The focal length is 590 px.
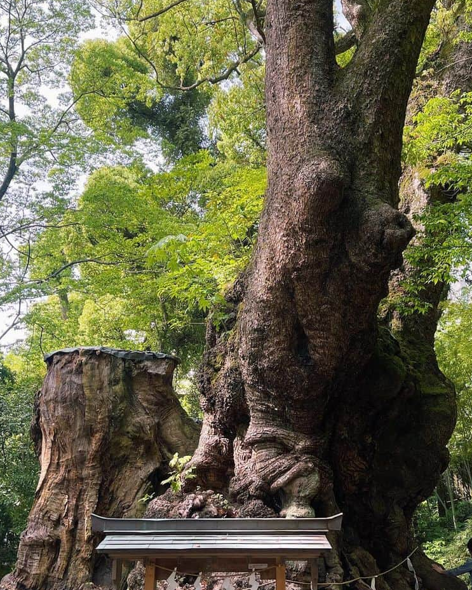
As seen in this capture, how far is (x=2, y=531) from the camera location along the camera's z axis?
11555 mm

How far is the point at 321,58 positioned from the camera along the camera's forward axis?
551 cm

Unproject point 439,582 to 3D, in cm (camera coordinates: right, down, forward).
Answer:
(220, 310, 654)

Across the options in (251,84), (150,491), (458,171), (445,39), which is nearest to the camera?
(458,171)

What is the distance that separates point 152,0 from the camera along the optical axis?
35.3 ft

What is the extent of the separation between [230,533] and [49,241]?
11383 millimetres

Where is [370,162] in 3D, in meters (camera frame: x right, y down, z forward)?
(1.22, -1.20, 5.28)

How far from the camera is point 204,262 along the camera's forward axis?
736cm

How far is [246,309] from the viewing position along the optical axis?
18.3 ft

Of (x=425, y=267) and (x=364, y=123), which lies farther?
(x=425, y=267)

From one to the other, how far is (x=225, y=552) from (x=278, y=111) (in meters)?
3.79

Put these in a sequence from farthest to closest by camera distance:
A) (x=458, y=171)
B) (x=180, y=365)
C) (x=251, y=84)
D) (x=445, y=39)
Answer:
(x=180, y=365), (x=251, y=84), (x=445, y=39), (x=458, y=171)

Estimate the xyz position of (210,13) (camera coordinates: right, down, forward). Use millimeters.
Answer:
(-486, -5373, 10966)

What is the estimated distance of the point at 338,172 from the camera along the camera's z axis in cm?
479

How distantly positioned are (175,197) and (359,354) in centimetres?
560

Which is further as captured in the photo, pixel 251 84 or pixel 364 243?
pixel 251 84

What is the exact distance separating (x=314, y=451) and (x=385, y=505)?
1.43 metres

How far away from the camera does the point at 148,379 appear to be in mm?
7718

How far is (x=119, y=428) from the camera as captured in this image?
23.8ft

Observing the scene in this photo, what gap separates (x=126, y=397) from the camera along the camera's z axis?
745cm

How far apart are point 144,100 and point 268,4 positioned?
12.0 metres

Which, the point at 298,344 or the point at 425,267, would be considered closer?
the point at 298,344

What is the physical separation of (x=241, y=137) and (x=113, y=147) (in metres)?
3.85
